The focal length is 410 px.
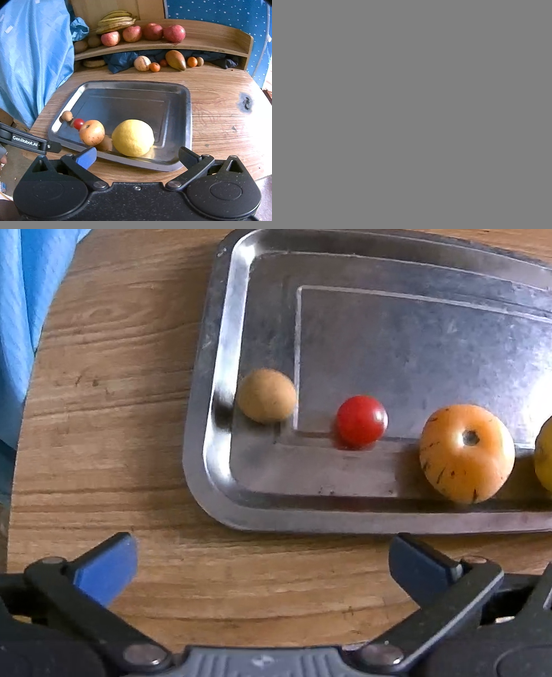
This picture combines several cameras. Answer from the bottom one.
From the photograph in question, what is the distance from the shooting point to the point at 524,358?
0.760ft

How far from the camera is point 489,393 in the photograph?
0.730 feet

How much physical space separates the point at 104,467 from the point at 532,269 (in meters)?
0.333

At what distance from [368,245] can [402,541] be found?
0.214 metres

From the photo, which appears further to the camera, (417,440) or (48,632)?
(417,440)

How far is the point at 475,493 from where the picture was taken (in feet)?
0.563

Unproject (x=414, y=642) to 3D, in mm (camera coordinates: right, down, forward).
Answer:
(24, 33, 62)

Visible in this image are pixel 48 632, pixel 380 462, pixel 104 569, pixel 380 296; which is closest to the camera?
pixel 48 632

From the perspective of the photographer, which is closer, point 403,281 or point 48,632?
point 48,632

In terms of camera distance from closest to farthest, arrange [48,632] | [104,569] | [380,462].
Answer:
[48,632] → [104,569] → [380,462]

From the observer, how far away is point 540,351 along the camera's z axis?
234 millimetres

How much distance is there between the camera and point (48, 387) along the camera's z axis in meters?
0.225

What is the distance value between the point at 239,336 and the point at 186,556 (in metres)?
0.130

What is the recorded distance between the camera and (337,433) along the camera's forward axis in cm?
21.4

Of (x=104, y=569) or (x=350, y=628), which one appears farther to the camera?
(x=350, y=628)

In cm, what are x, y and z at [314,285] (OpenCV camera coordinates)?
(2.6, -10.9, 24.8)

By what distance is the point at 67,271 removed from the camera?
259 mm

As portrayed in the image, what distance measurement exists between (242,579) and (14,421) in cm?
19.8

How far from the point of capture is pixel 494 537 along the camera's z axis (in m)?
0.193

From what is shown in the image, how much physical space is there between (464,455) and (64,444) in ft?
0.695

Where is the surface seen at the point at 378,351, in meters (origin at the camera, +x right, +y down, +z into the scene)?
(0.061, -0.060, 0.231)

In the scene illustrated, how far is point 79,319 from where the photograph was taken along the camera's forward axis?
24.2 cm

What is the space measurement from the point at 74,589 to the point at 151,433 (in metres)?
0.146
